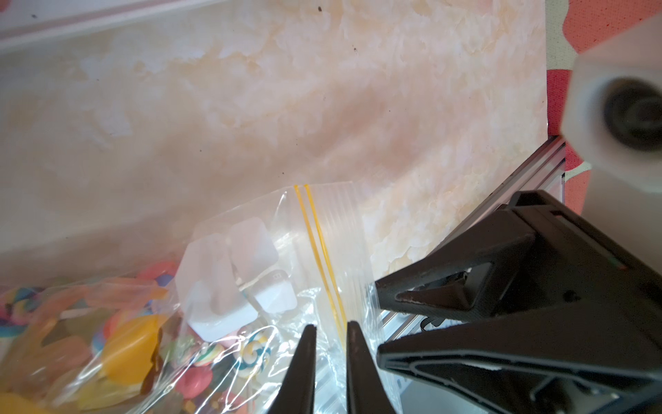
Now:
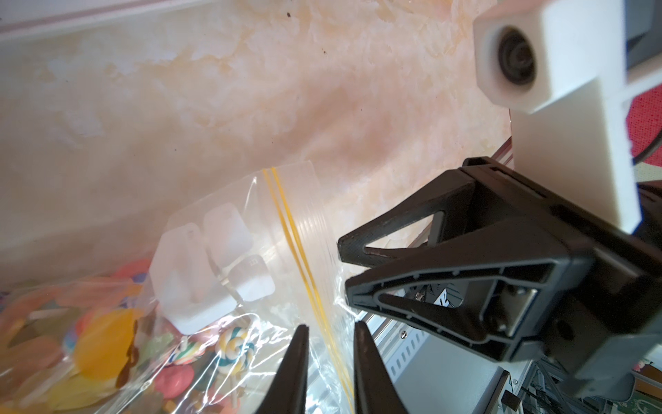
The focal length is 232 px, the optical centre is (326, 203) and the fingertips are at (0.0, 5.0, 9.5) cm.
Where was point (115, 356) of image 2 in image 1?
[140, 361]
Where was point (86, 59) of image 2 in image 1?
[117, 57]
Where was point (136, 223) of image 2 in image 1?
[161, 222]
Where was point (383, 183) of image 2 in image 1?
[407, 188]
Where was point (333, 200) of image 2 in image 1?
[355, 205]
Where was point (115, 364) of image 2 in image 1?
[140, 369]
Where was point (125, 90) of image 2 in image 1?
[153, 89]
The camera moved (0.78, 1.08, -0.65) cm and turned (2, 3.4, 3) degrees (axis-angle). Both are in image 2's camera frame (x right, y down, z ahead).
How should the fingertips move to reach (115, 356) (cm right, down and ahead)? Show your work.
Match in image 1: (140, 361)
Lens distortion: small
With the camera's turn undone = (140, 361) rotated by (-2, -3.4, -3) degrees = (120, 393)
Shift in y = 393 - 356 = 37 px
Pixels from centre = 393 - 203 = 190 px
Depth = (focal length × move down - pixels from centre × move ahead) / shift = (232 × 1.08 - 190 × (-0.65)) / 37 = (250.56 - (-123.5)) / 37 = 374.06 / 37 = 10.1 cm
Right of the camera ≈ -9.2 cm
Down from the camera ≈ 6.3 cm
Offset = (right, down, depth) - fingertips = (-9.2, 6.3, 10.1) - (0.0, 5.0, 9.5) = (-9.2, 1.3, 0.6) cm
Would closing now pinch that exact spot? no
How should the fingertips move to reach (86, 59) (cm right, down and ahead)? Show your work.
Match in image 1: (117, 57)
Lens distortion: small
With the camera's turn undone = (117, 57) rotated by (-2, -3.4, -3) degrees = (88, 72)
Shift in y = 72 - 59 = 13 px
Pixels from centre = 72 - 203 = -131 px
Depth = (focal length × move down - pixels from centre × move ahead) / shift = (232 × 1.08 - (-131) × (-0.65)) / 13 = (250.56 - 85.15) / 13 = 165.41 / 13 = 12.7 cm
Right of the camera ≈ -13.2 cm
Down from the camera ≈ -7.4 cm
Offset = (right, down, depth) - fingertips = (-13.2, -7.4, 12.7) - (0.0, 5.0, 9.5) = (-13.2, -12.4, 3.2) cm
Would closing now pinch that exact spot? no
